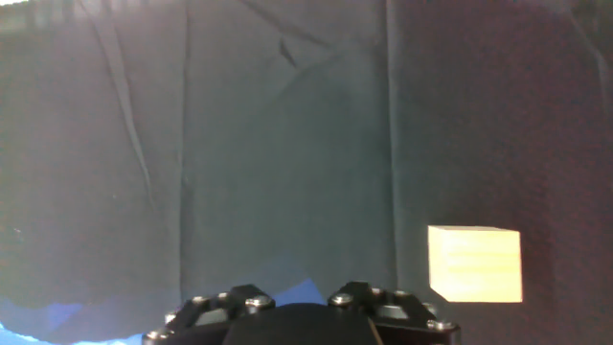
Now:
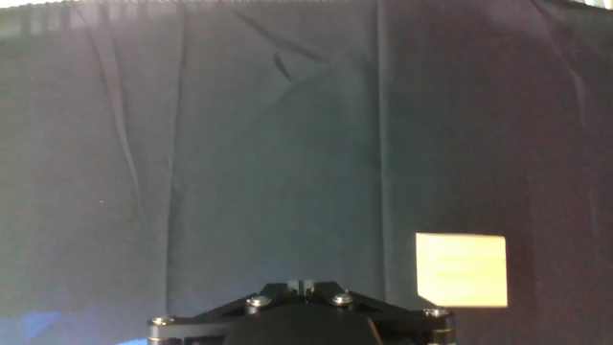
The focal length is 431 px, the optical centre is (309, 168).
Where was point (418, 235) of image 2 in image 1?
[430, 228]
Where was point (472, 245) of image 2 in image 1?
[485, 241]
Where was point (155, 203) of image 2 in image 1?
[165, 197]
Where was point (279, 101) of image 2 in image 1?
[286, 90]
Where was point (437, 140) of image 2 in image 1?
[450, 129]
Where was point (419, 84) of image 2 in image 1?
[432, 70]
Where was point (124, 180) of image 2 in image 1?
[134, 174]
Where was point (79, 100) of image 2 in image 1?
[86, 94]
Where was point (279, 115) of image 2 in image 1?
[286, 105]
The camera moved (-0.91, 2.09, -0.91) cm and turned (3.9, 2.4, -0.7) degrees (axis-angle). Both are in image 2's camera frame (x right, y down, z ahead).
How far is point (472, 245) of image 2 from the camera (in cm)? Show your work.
Match in image 1: (485, 241)
Lens distortion: small
Corrected for the turn = (485, 241) rotated by (-3.9, -2.4, 0.7) degrees = (465, 272)
Parallax in y = 272 − 245 = 27 px
Pixels from centre = 272 − 168 = 104 px
Depth = (focal length × move down − pixels from centre × move ahead) / parallax = (431 × 2.09 − 104 × (-0.91)) / 27 = (900.79 − (-94.64)) / 27 = 995.43 / 27 = 36.9 cm
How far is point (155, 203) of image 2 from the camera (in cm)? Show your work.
Match in image 1: (165, 197)
Lens distortion: small
Corrected for the turn = (165, 197) rotated by (-3.9, -2.4, 0.7) degrees = (143, 225)
Parallax in y = 225 − 203 = 22 px
Pixels from centre = 225 − 168 = 57 px
Depth = (focal length × move down − pixels from centre × move ahead) / parallax = (431 × 2.09 − 57 × (-0.91)) / 22 = (900.79 − (-51.87)) / 22 = 952.66 / 22 = 43.3 cm
